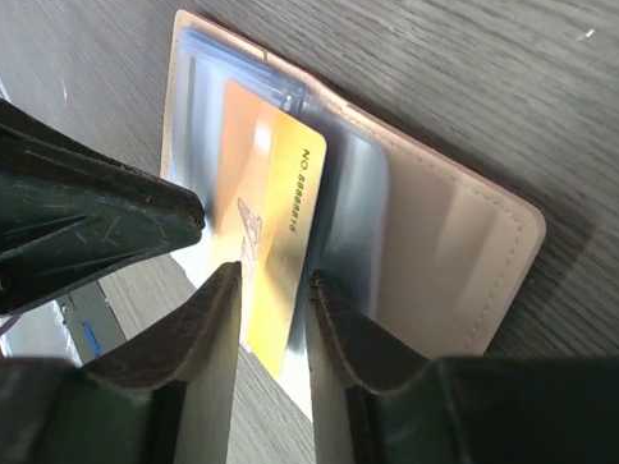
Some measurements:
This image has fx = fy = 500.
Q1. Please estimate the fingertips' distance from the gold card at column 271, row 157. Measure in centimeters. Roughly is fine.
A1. I'd put it at 3 centimeters.

